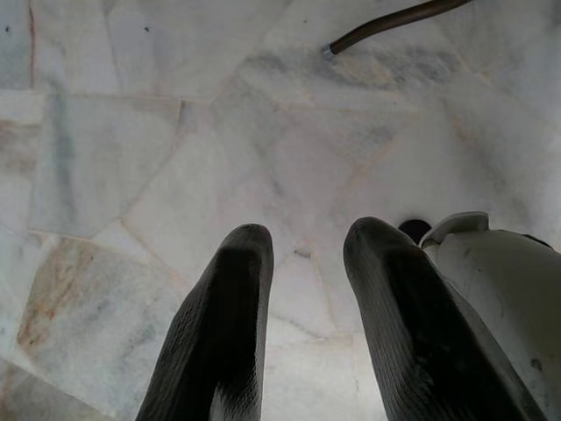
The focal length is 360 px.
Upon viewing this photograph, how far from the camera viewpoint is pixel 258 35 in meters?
0.716

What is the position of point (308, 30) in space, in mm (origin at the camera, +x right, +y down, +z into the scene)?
(48, -350, 691)

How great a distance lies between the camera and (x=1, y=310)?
0.850 m

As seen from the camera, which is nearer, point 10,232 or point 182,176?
point 182,176

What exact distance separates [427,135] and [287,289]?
38.3 cm

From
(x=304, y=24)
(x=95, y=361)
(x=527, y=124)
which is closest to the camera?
(x=527, y=124)

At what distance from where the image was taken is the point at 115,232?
2.577 feet

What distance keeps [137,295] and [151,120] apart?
14.92 inches

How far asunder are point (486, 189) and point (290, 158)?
352 millimetres

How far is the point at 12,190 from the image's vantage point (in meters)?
0.862

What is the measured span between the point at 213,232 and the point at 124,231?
21.1 cm

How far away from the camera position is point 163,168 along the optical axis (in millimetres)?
761

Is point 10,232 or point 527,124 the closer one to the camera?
point 527,124

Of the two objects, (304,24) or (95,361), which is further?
(95,361)

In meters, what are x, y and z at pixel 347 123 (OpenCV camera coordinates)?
(0.120, -0.163, 0.668)

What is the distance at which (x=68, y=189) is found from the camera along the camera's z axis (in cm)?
82.4

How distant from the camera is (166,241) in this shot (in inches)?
29.64

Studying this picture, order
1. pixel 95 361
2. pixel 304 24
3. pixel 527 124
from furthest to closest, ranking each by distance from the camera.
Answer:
pixel 95 361 > pixel 304 24 > pixel 527 124

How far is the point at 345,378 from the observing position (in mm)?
663

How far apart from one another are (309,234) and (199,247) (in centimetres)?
23.2

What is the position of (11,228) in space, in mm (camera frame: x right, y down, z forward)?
(-656, 44, 855)

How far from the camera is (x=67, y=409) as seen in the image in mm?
800
